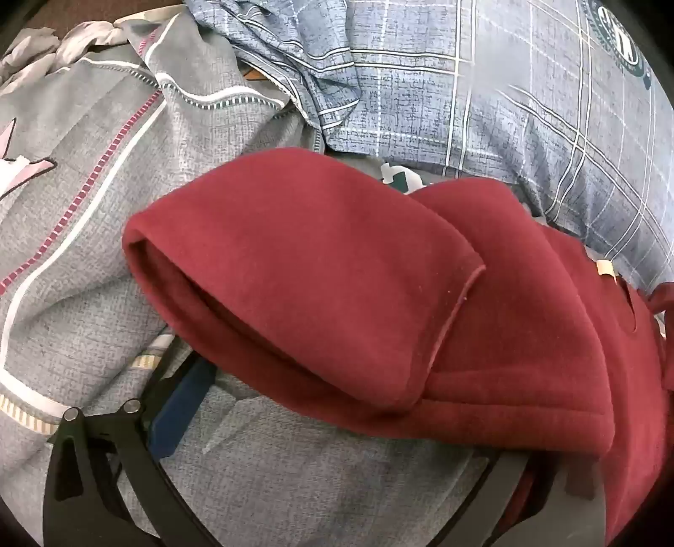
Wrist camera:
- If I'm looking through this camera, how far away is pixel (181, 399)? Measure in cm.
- About 7.2 centimetres.
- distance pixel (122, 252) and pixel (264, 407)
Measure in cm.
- About 8.5 centimetres.
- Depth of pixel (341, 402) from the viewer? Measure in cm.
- About 7.7 centimetres.
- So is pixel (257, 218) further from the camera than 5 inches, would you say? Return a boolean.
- False
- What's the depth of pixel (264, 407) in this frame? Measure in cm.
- Approximately 9.0 centimetres.
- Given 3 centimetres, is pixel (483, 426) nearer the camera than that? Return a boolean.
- False
